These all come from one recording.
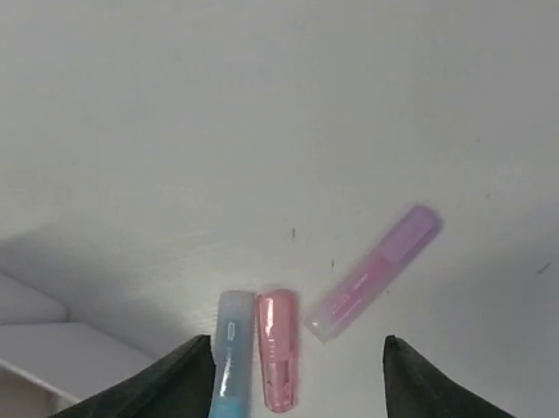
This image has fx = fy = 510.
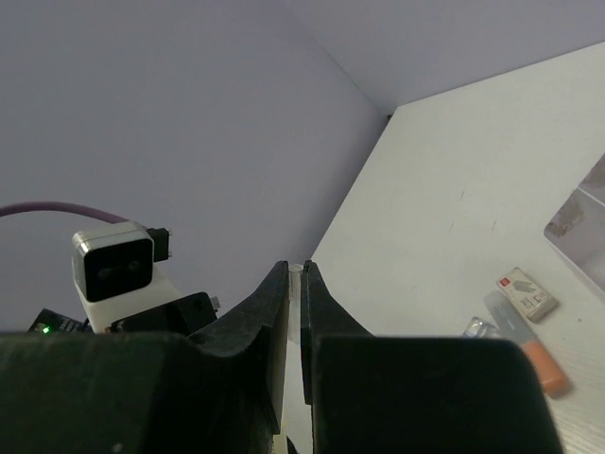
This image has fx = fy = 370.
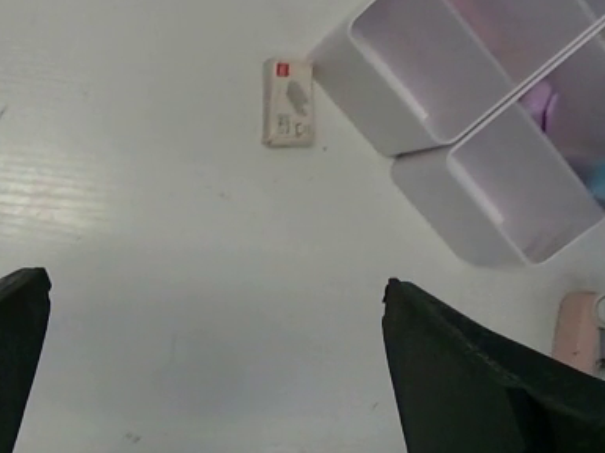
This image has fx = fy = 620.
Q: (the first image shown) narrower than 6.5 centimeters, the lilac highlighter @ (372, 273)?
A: Yes
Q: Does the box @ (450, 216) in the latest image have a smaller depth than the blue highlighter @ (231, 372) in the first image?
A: No
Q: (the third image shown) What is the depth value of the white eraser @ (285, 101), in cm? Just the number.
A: 39.5
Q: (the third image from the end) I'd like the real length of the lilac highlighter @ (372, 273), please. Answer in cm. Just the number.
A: 12.1
